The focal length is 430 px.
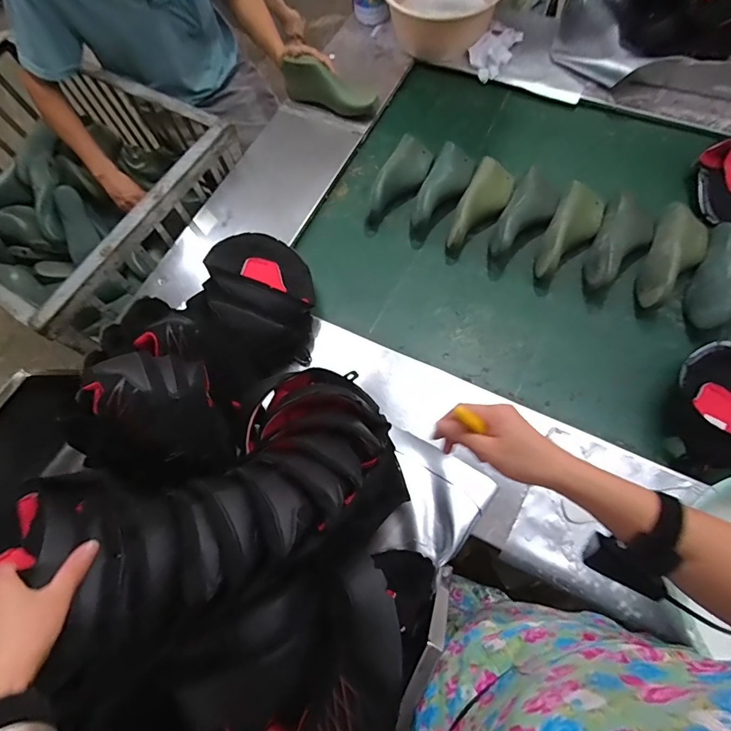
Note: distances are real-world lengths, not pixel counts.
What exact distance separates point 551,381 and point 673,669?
589 millimetres

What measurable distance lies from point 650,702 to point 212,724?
1.252 feet

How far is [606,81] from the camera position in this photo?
38.90 inches

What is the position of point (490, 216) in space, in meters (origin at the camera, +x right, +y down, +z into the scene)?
(0.269, -0.322, 0.920)

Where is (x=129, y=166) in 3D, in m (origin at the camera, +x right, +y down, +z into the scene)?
(-0.682, -0.575, 1.234)

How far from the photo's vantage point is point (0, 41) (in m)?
1.12

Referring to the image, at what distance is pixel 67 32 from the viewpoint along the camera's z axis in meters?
0.96

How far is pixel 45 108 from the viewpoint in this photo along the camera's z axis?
1037mm

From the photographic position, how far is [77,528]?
43.5 centimetres

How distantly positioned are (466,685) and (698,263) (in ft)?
2.82

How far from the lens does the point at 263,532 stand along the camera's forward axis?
17.30 inches

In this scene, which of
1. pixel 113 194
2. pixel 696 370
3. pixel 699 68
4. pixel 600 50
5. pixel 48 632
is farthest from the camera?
pixel 113 194

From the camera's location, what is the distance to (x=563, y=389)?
802 millimetres

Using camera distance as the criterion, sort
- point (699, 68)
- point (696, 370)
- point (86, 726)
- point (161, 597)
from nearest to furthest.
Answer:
point (161, 597)
point (86, 726)
point (696, 370)
point (699, 68)

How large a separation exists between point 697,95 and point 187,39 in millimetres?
1198

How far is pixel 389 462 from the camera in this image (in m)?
0.67

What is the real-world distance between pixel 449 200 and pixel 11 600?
3.040ft

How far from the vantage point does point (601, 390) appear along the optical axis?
79.4cm

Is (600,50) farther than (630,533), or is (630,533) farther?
(600,50)

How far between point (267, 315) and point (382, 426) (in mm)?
286

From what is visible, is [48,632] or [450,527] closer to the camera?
[48,632]

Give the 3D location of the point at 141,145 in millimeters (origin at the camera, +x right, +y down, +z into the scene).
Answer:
(-674, -664, 1288)

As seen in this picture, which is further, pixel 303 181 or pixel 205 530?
pixel 303 181
